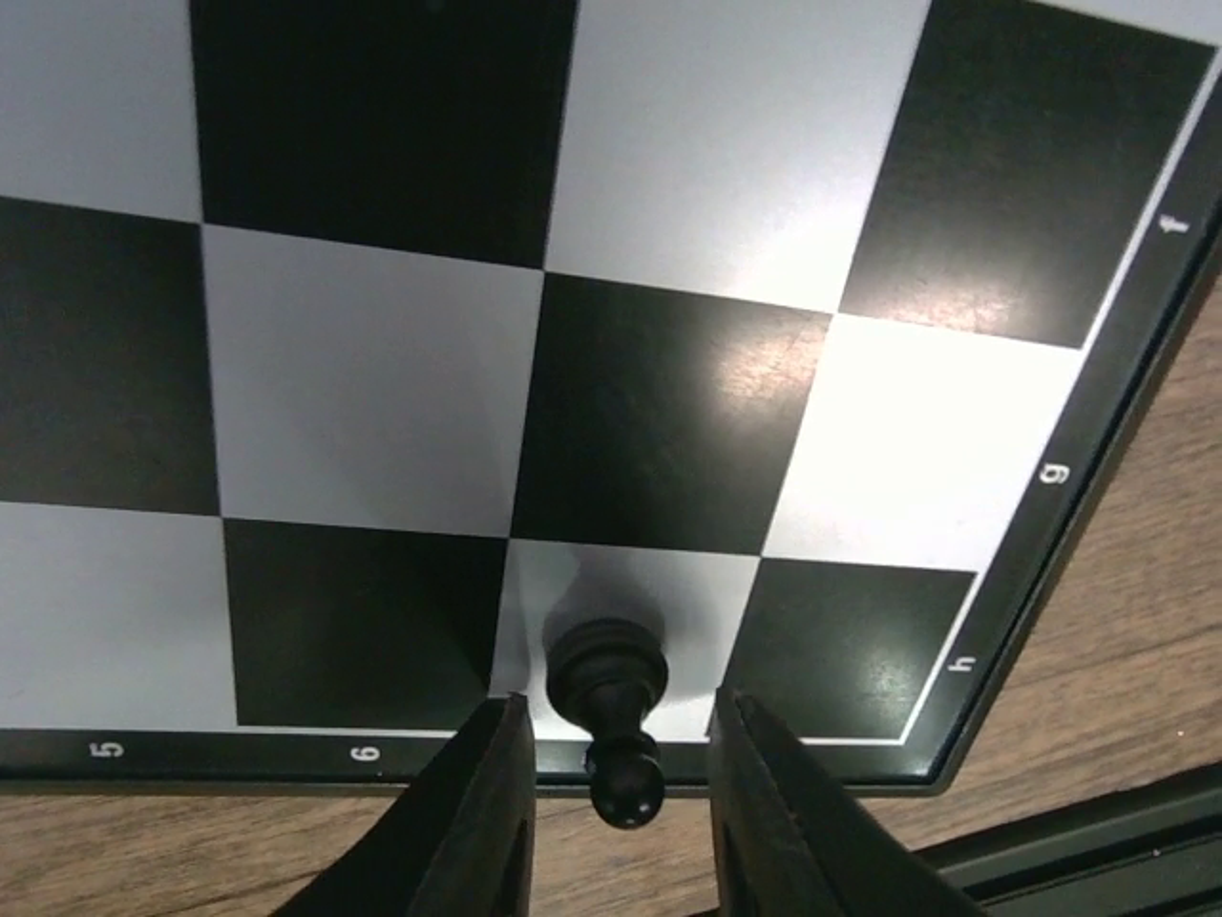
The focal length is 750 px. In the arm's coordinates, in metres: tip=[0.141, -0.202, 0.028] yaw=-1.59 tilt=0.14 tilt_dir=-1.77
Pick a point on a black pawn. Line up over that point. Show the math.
Black pawn: pixel (608, 673)
Where the gripper would land: (623, 737)
Offset right in the image ~ -0.001 m
Offset up in the image ~ 0.009 m
Image right, in the arm's axes = (cos(yaw), sin(yaw)) = (cos(-1.59), sin(-1.59)) = (-0.019, -1.000)
Image up, in the arm's axes = (-sin(yaw), cos(yaw)) = (1.000, -0.019)
Move = offset right * image right + offset up * image up = -0.001 * (-0.019, -1.000) + 0.009 * (1.000, -0.019) = (0.009, 0.001) m
New position = tip + move = (0.141, -0.202) + (0.009, 0.001) = (0.150, -0.201) m
Distance to move = sqrt(0.009**2 + 0.001**2) = 0.009 m
Already lined up (within 0.02 m)? 0.009 < 0.02, so yes
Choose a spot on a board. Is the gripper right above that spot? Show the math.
Board: pixel (443, 333)
Where the gripper would land: (623, 737)
Offset right in the image ~ -0.017 m
Offset up in the image ~ 0.052 m
Image right, in the arm's axes = (cos(yaw), sin(yaw)) = (cos(-1.59), sin(-1.59)) = (-0.019, -1.000)
Image up, in the arm's axes = (-sin(yaw), cos(yaw)) = (1.000, -0.019)
Move = offset right * image right + offset up * image up = -0.017 * (-0.019, -1.000) + 0.052 * (1.000, -0.019) = (0.052, 0.016) m
New position = tip + move = (0.141, -0.202) + (0.052, 0.016) = (0.193, -0.186) m
Distance to move = sqrt(0.052**2 + 0.016**2) = 0.054 m
Lined up (within 0.02 m)? 0.054 >= 0.02, so no
